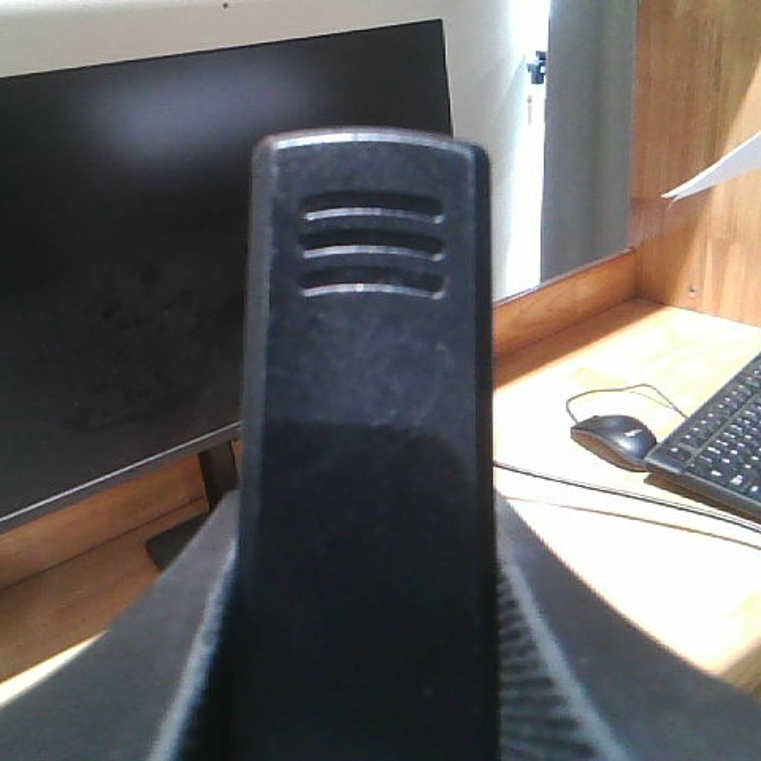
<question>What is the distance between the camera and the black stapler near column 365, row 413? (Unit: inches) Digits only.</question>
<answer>3.5</answer>
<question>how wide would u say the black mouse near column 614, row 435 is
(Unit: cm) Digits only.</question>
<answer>5.5</answer>
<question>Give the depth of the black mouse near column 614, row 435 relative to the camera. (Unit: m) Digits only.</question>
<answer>0.855</answer>
